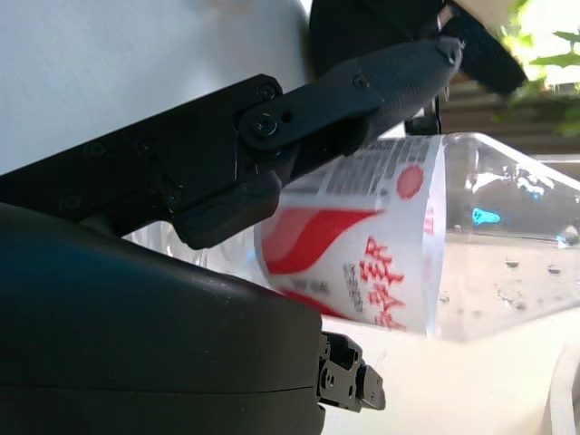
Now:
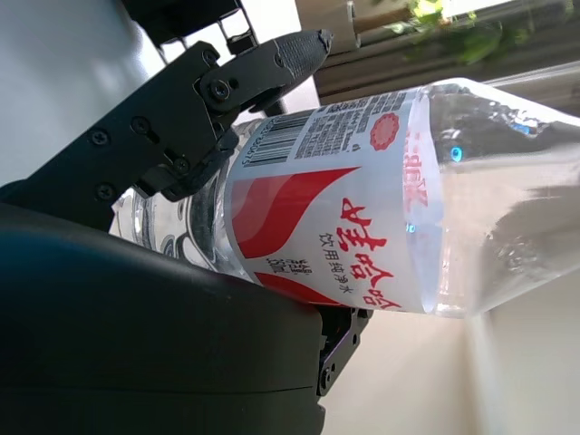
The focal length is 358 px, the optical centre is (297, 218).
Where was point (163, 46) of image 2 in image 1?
hidden
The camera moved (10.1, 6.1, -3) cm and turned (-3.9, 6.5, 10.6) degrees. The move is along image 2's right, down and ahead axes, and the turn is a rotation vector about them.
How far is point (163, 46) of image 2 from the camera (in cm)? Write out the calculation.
In image 1: hidden, so can't triangulate
Estimated depth ≈ 30.7 cm
